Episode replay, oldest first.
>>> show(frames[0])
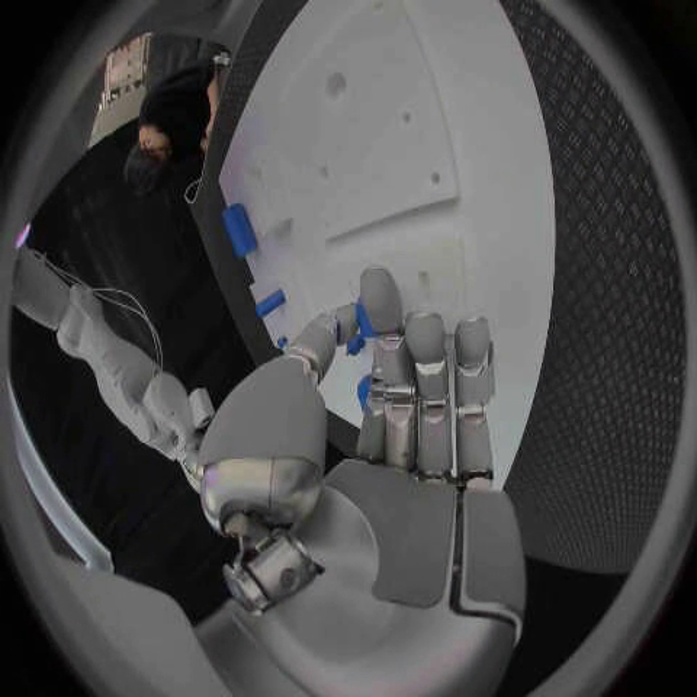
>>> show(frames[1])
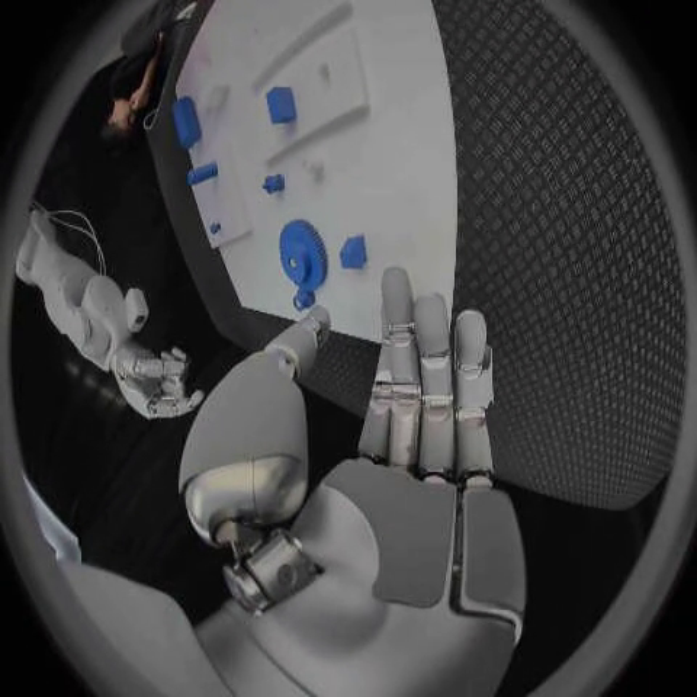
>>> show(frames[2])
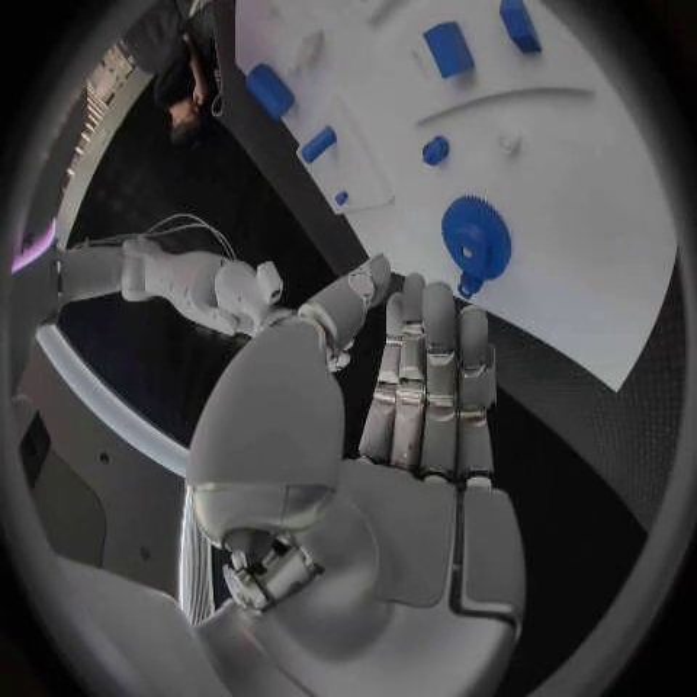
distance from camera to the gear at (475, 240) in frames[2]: 119 mm
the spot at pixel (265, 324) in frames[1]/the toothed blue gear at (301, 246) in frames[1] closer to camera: the toothed blue gear at (301, 246) in frames[1]
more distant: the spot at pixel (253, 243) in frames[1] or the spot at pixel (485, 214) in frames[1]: the spot at pixel (253, 243) in frames[1]
